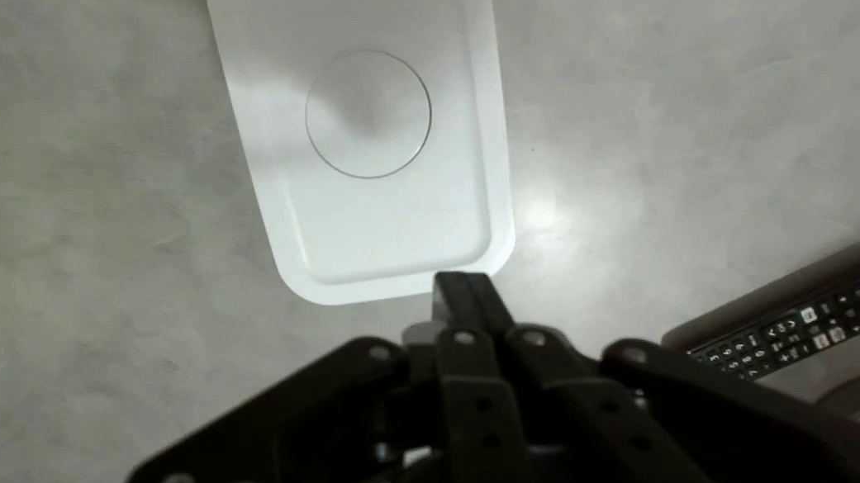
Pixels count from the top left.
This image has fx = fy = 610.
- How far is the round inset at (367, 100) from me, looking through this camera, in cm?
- 24.2 centimetres
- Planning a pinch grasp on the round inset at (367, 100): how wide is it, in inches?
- 2.0 inches
